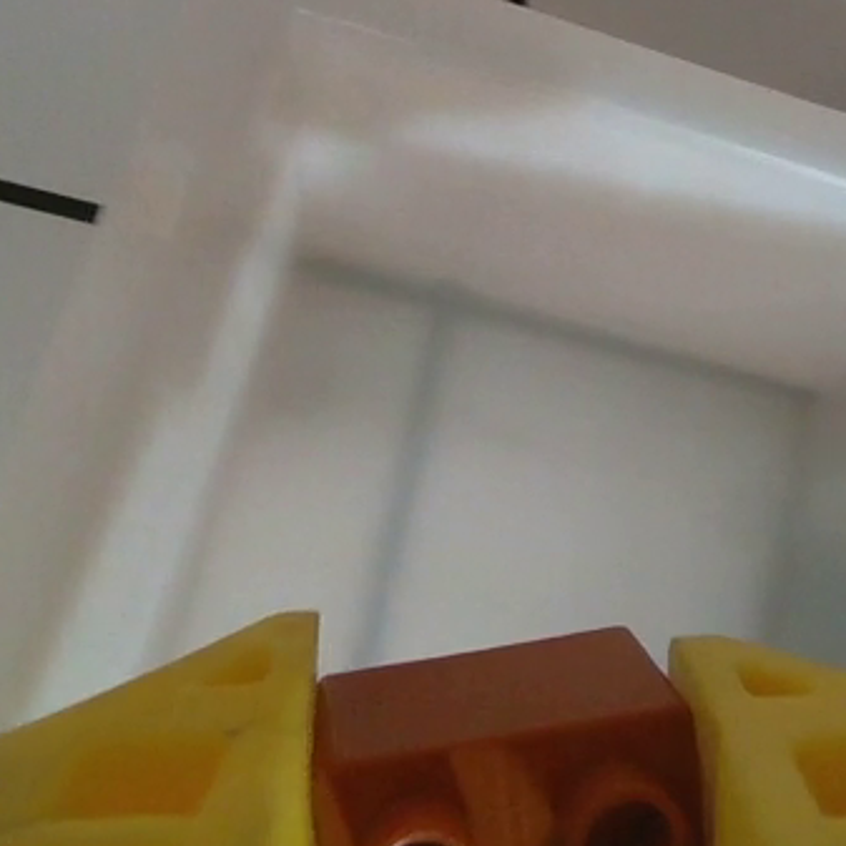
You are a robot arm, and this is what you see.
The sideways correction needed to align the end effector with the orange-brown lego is 0.2 cm to the right.
